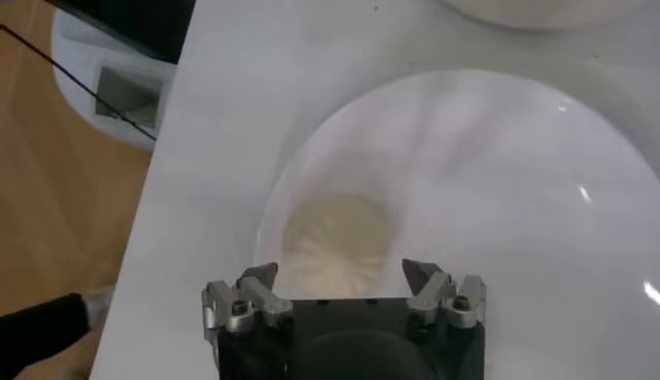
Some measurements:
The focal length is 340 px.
<question>depth of the plate at (495, 185)
Reply in plain English.</question>
<answer>Looks like 271mm.</answer>
<question>From the camera's point of view, which is nearer: the baozi at (335, 243) or the point at (149, 105)? Reply in plain English.</question>
<answer>That would be the baozi at (335, 243).</answer>
<question>how far between the plate at (495, 185) and the point at (46, 200)
Reply in plain English.</question>
<answer>I get 1338mm.</answer>
<question>Of the point at (96, 51) and the point at (227, 123), which sits deeper in the scene? Reply in plain English.</question>
<answer>the point at (96, 51)</answer>
<question>So how far is the baozi at (335, 243) from the point at (327, 152)? Reply in plain English.</question>
<answer>About 75mm, straight-line.</answer>
